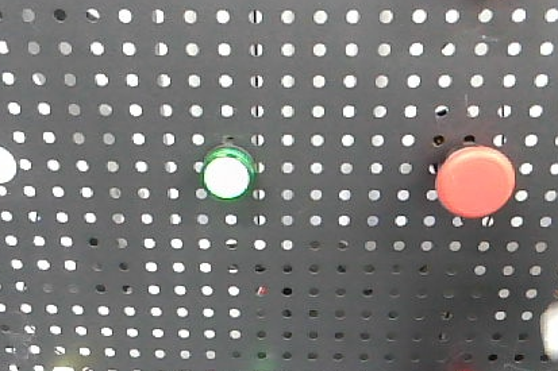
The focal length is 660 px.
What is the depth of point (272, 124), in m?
0.35
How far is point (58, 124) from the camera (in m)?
0.35
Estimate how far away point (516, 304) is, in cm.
39.4
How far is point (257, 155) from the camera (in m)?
0.35
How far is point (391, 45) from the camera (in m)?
0.33
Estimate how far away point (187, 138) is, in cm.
35.0
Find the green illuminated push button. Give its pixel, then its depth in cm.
(229, 173), 34.6 cm
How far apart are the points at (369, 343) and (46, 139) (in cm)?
22.0
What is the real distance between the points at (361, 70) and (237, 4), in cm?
6.9
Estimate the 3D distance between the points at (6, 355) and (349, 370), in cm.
22.0
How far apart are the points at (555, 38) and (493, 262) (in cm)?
12.6
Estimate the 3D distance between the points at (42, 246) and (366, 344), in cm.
20.1
